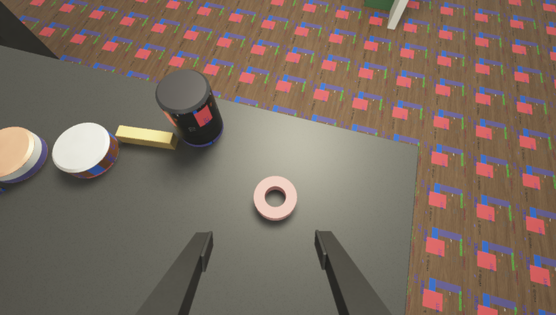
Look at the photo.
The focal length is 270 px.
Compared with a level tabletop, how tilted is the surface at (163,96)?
Around 0 deg.
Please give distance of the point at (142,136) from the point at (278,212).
Around 25 cm.
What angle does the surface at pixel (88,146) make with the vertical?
Around 90 deg.
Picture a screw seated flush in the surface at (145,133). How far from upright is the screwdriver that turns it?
Around 0 deg.
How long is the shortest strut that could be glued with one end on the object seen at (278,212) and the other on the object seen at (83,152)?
Around 23 cm.
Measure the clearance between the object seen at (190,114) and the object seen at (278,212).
Around 11 cm.
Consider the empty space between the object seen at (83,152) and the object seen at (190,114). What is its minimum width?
Around 10 cm.
